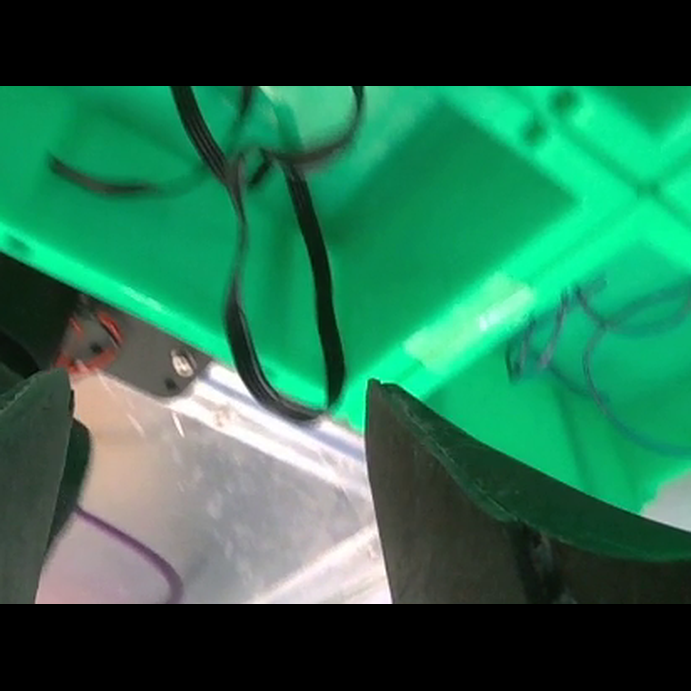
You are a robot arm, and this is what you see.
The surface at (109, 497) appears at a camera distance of 43.0 centimetres.
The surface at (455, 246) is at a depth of 23.0 centimetres.
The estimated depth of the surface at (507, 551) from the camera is 7.9 centimetres.
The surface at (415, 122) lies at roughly 26.2 centimetres from the camera.
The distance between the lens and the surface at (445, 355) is 23.4 centimetres.
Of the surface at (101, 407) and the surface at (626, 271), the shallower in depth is the surface at (626, 271).
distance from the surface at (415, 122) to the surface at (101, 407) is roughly 21.6 centimetres
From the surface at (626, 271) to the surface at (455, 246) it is 11.2 centimetres.
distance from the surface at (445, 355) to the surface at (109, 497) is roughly 27.7 centimetres
